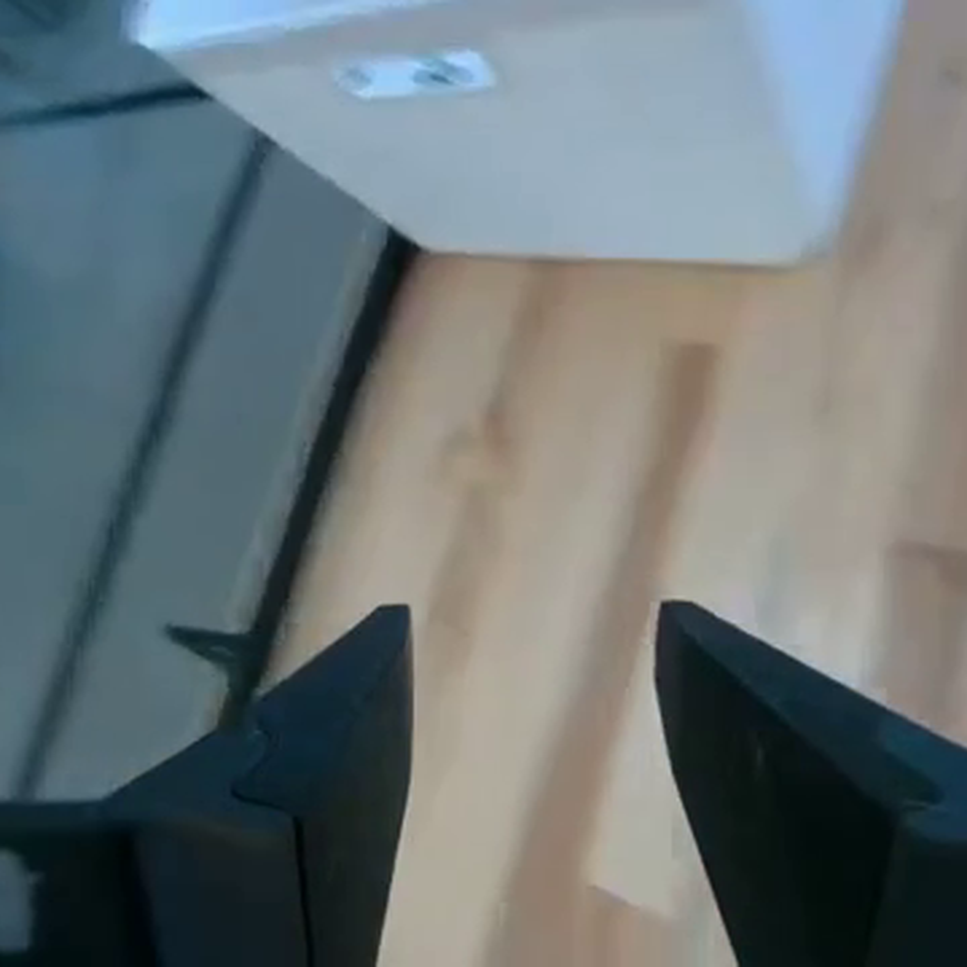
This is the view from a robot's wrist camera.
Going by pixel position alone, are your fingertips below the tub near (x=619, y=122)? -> yes
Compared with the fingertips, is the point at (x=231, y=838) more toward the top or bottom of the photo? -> bottom
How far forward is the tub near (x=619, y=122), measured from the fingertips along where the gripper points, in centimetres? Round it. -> 29
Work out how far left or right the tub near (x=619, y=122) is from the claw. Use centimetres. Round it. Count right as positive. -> 5
